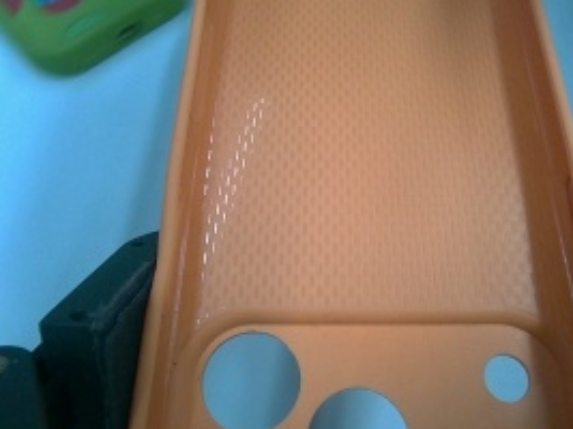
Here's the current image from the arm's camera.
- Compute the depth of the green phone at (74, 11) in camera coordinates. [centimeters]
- 20.1 centimeters
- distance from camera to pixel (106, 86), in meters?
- 0.199 meters
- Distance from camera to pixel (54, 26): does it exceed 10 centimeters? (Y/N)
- Y
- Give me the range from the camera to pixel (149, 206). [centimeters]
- 17.9 centimeters
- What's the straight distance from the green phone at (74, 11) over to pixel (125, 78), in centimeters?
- 3.4 centimeters
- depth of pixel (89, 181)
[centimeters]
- 18.2 centimeters
